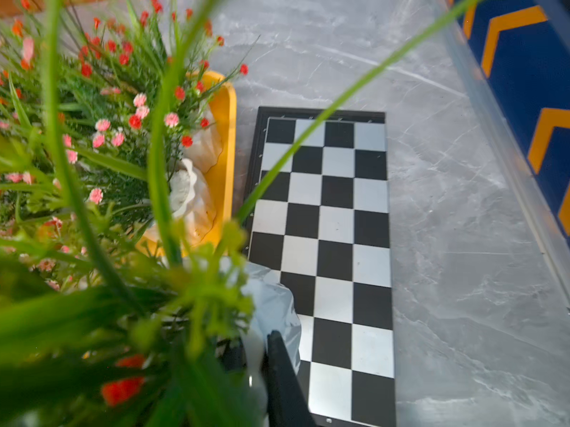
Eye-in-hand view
When the spot at x=256, y=56 and the spot at x=239, y=335 are compared by distance to the camera, the closer is the spot at x=239, y=335.
Checking the spot at x=299, y=61 against the spot at x=136, y=198, the farther from the camera turns out to be the spot at x=299, y=61.
Comparing the spot at x=358, y=182 with the spot at x=520, y=53, the nearer to the camera is the spot at x=358, y=182.
In camera coordinates, the spot at x=245, y=222 has a depth of 26.5 cm.
